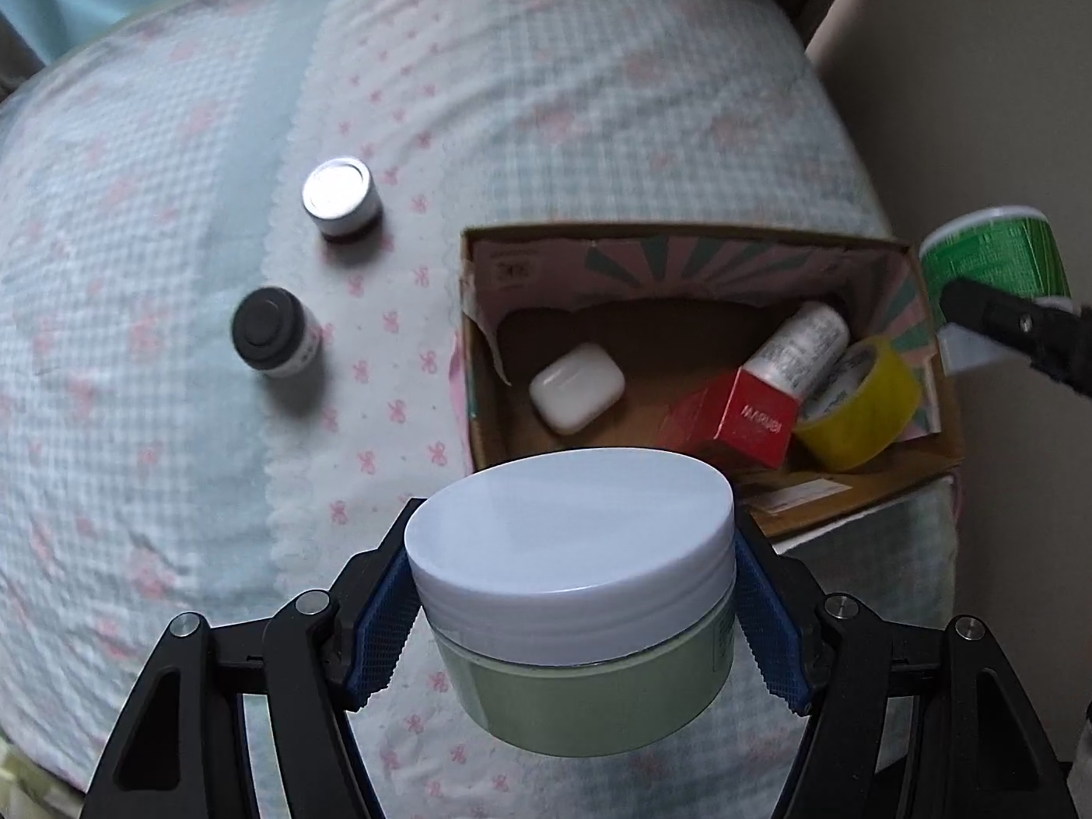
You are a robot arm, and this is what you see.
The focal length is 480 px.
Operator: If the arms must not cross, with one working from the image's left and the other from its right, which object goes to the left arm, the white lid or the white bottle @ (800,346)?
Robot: The white lid
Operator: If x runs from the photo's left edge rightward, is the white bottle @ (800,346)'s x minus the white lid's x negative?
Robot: No
